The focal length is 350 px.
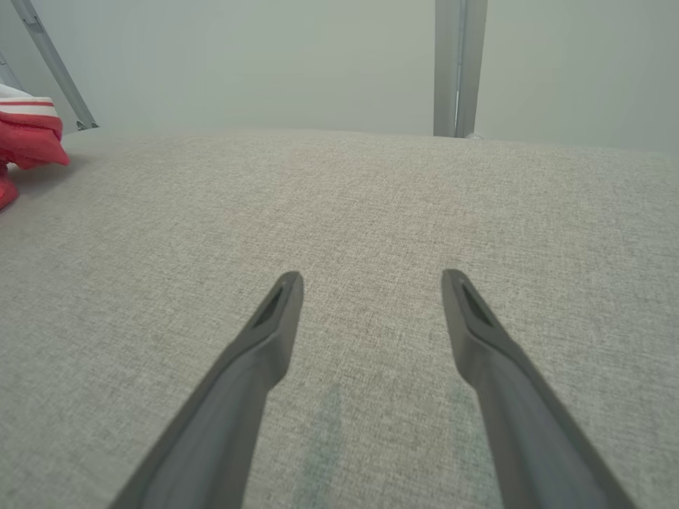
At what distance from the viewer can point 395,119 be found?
0.64m

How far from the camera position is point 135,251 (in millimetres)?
230

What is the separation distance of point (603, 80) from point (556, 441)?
2.018ft

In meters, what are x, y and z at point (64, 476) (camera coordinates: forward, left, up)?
(0.133, 0.105, -0.084)

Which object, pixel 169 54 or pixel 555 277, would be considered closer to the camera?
pixel 555 277

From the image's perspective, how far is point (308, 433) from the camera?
0.13m

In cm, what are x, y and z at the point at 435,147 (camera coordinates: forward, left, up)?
(30.7, -8.5, 9.5)

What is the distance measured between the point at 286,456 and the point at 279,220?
0.474 feet

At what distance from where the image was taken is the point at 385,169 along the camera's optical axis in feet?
0.90

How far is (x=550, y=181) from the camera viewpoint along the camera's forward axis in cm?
23.2

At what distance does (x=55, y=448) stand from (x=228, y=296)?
3.59 inches

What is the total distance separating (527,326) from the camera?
14.5 cm

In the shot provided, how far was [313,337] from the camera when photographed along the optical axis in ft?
0.52

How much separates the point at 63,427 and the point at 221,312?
7.7 cm

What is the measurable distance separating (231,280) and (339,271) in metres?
0.06

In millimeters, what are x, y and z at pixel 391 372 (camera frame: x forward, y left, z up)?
(139, -21, -47)

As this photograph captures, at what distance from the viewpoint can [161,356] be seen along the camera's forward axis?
6.46 inches

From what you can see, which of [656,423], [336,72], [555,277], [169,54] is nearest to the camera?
[656,423]

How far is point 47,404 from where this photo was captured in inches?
6.17

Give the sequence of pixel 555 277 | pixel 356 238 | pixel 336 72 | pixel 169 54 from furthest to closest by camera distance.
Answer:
pixel 169 54, pixel 336 72, pixel 356 238, pixel 555 277

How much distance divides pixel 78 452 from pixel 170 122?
3.043 ft

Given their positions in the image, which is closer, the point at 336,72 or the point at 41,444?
the point at 41,444

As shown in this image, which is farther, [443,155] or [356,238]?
[443,155]
